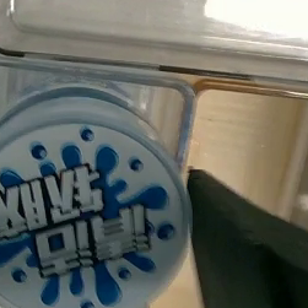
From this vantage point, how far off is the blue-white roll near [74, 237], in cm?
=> 13.2
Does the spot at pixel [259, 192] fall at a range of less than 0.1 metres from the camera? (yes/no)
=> No.
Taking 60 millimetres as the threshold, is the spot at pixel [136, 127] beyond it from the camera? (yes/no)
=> Yes.
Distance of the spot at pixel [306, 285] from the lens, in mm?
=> 72
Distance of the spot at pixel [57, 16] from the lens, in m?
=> 0.206
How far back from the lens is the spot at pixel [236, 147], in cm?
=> 24.0
